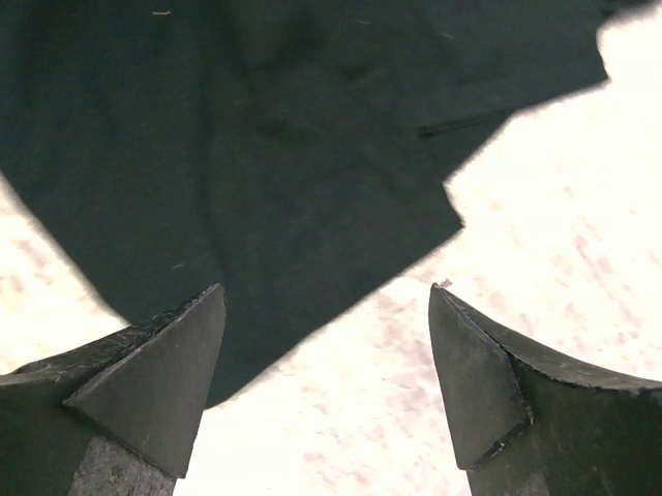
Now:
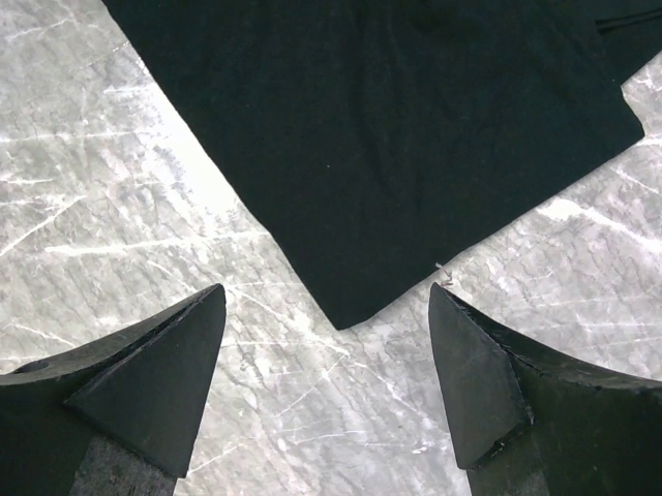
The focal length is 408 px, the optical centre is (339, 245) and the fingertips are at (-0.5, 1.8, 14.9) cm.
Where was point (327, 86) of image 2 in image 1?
[175, 189]
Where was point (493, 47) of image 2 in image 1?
[330, 151]
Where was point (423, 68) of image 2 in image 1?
[267, 172]
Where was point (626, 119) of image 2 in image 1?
[448, 211]
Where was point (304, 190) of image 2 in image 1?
[157, 287]
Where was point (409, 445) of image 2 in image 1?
out of view
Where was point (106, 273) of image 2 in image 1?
out of view
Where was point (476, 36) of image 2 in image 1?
[313, 142]
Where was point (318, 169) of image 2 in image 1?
[167, 270]
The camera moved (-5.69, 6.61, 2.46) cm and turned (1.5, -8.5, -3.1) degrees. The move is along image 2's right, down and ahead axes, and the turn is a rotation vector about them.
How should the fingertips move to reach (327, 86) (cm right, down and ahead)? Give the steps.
Same point in image 1: (175, 189)
Lens distortion: small
Without the rotation = (175, 189) rotated by (-1.5, 8.5, 3.1) degrees = (245, 195)
Parallax in y = 195 − 86 = 109 px
Pixels from centre = 195 − 245 = -50 px
Depth = (focal length × move down − pixels from centre × move ahead) / parallax = (408 × 6.61 − (-50) × 2.46) / 109 = (2696.88 − (-123)) / 109 = 2819.88 / 109 = 25.9 cm
Right of the camera = (x − centre x) × depth / focal length = (327 − 339) × 25.9 / 408 = -0.8 cm
Down from the camera = (y − centre y) × depth / focal length = (86 − 245) × 25.9 / 408 = -10.1 cm
From the fingertips = (right, down, depth) − fingertips = (-0.8, -10.1, 25.9) − (-0.5, 1.8, 14.9) = (-0.3, -11.9, 11.0) cm
Is that point where the fingertips would close? no
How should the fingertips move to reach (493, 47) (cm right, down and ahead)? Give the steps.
Same point in image 1: (330, 151)
Lens distortion: small
Without the rotation = (330, 151) rotated by (-1.5, 8.5, 3.1) degrees = (396, 163)
Parallax in y = 163 − 47 = 116 px
Pixels from centre = 163 − 245 = -82 px
Depth = (focal length × move down − pixels from centre × move ahead) / parallax = (408 × 6.61 − (-82) × 2.46) / 116 = (2696.88 − (-201.72)) / 116 = 2898.6 / 116 = 25.0 cm
Right of the camera ≈ 9.6 cm
Down from the camera ≈ -12.3 cm
From the fingertips = (right, down, depth) − fingertips = (9.6, -12.3, 25.0) − (-0.5, 1.8, 14.9) = (10.1, -14.1, 10.1) cm
Is that point where the fingertips would close? no
